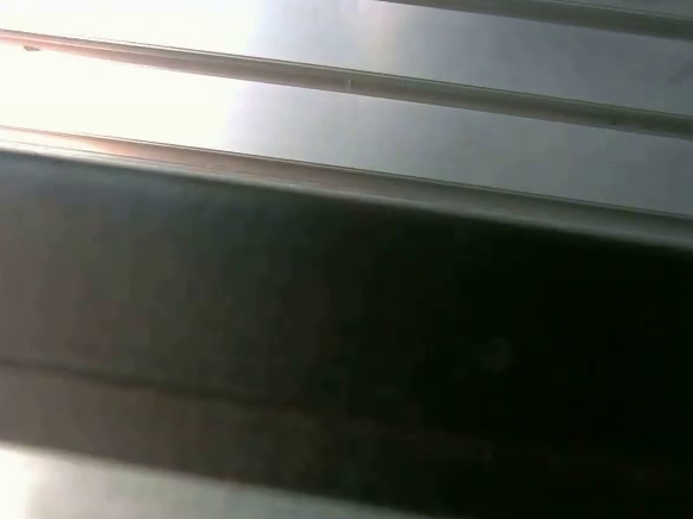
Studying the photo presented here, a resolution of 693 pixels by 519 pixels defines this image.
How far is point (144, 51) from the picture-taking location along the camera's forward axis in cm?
19.4

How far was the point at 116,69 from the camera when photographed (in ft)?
0.638

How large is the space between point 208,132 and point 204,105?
0.012 m

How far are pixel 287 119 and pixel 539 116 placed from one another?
4.07 inches

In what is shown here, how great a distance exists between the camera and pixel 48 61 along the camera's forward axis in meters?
0.195

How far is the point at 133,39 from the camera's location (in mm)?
194

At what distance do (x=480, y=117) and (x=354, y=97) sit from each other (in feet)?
0.171

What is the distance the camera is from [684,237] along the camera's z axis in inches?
7.73

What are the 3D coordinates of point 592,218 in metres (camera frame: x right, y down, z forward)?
(0.102, -0.017, 0.197)

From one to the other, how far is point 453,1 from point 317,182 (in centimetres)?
9.3

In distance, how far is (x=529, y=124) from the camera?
193 mm

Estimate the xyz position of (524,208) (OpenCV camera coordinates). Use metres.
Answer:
(0.074, -0.021, 0.197)

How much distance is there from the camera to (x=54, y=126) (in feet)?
0.636

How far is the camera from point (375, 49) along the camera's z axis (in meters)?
0.195

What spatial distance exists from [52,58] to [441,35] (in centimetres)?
16.2

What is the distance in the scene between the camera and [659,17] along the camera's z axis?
0.638 feet

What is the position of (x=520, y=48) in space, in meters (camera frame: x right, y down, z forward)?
(0.072, -0.087, 0.194)

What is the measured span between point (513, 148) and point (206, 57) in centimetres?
13.2
